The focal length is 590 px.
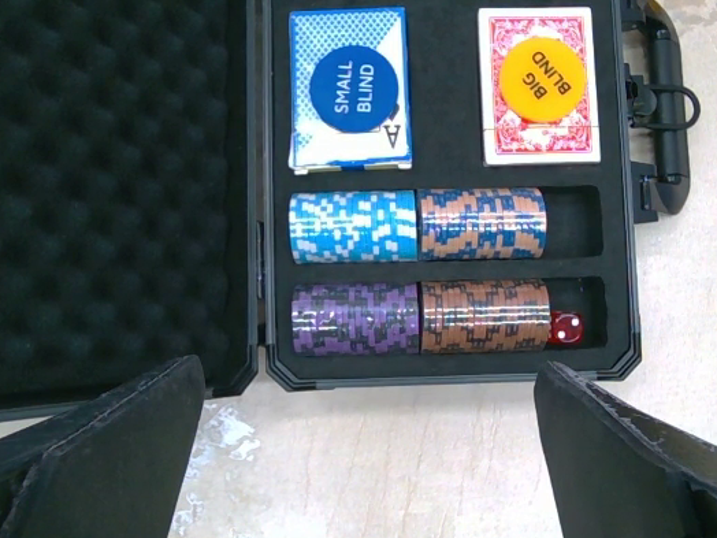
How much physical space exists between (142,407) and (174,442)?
0.02 meters

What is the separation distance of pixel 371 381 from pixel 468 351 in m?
0.06

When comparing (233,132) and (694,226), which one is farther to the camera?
(694,226)

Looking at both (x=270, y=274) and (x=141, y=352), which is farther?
(x=270, y=274)

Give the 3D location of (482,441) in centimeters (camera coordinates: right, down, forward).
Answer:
(7.9, 11.0, 37.1)

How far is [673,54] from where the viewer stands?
0.36 m

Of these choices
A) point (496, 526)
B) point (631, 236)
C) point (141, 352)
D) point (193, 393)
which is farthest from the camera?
point (496, 526)

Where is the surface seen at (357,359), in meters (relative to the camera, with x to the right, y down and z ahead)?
(0.000, 0.050, 0.325)

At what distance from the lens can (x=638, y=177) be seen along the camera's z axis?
332 mm

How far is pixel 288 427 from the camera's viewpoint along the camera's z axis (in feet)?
1.24

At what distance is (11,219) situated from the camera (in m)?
0.27

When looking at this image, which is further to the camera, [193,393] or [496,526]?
[496,526]

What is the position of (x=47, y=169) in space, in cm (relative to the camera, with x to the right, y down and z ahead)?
(-14.4, -4.6, 28.2)

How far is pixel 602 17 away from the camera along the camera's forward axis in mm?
336

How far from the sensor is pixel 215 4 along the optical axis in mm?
343

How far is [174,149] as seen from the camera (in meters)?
0.32

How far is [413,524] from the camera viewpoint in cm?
36.8

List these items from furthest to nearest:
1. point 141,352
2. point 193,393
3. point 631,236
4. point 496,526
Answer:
point 496,526 → point 631,236 → point 141,352 → point 193,393

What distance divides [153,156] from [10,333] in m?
0.11

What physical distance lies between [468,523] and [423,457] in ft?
0.16

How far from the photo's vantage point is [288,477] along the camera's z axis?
37.4cm

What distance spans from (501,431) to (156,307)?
0.724ft

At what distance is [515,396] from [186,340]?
203 mm
